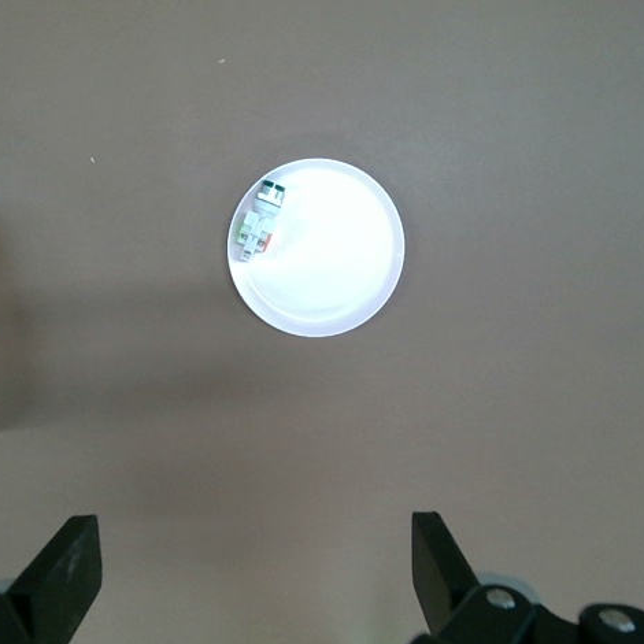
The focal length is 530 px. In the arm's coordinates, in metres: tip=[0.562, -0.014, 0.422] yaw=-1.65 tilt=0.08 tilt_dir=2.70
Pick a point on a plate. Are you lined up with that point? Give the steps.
Plate: pixel (325, 274)
Where the gripper would land: (287, 312)
Error right in the image: about 0.041 m
Error up in the image: about 0.040 m
Image right, in the arm's axes = (cos(yaw), sin(yaw)) = (cos(-1.65), sin(-1.65)) = (-0.079, -0.997)
Image up, in the arm's axes = (-sin(yaw), cos(yaw)) = (0.997, -0.079)
Move = error right * image right + error up * image up = 0.041 * (-0.079, -0.997) + 0.040 * (0.997, -0.079) = (0.037, -0.044) m
New position = tip + move = (0.562, -0.014) + (0.037, -0.044) = (0.599, -0.058) m
Length of the move = sqrt(0.037^2 + (-0.044)^2) = 0.057 m
Lined up (within 0.02 m)? 0.057 >= 0.02, so no
